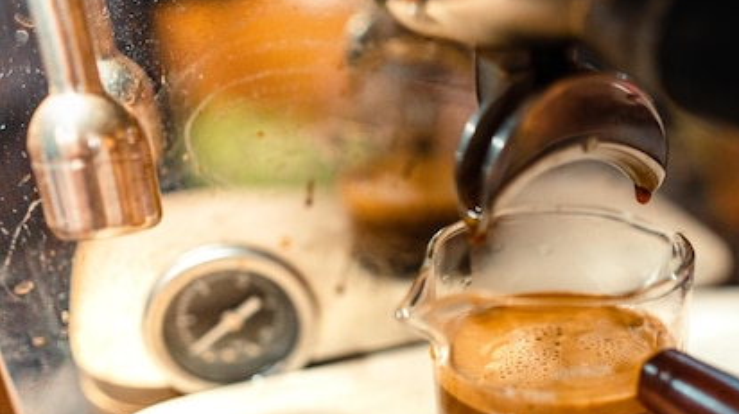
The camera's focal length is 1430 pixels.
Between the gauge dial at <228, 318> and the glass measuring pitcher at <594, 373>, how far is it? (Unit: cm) 13.2
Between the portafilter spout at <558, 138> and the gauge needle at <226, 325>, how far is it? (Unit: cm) 15.1
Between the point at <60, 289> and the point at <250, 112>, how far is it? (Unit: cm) 7.8
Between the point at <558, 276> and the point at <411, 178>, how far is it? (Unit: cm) 5.9
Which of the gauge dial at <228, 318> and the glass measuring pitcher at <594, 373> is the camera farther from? gauge dial
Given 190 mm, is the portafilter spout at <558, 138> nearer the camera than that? no
